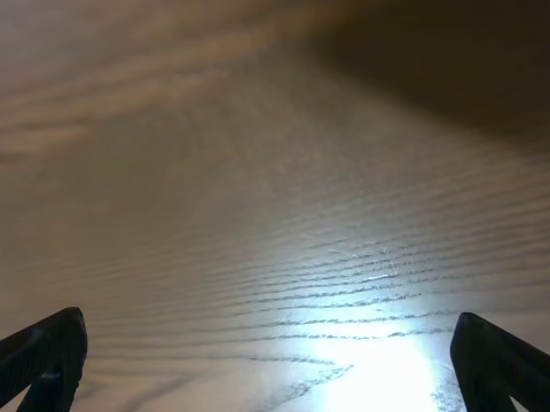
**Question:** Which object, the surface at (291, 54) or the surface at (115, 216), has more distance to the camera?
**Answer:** The surface at (115, 216)

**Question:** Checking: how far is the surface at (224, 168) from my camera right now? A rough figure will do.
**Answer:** 22 cm

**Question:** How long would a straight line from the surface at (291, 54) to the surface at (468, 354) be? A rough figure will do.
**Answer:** 17 cm

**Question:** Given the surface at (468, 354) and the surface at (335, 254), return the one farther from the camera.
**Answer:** The surface at (335, 254)

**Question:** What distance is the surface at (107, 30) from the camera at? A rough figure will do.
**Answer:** 23 cm

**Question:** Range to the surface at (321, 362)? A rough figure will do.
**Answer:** 22 cm

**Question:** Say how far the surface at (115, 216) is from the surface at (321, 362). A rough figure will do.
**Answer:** 16 cm

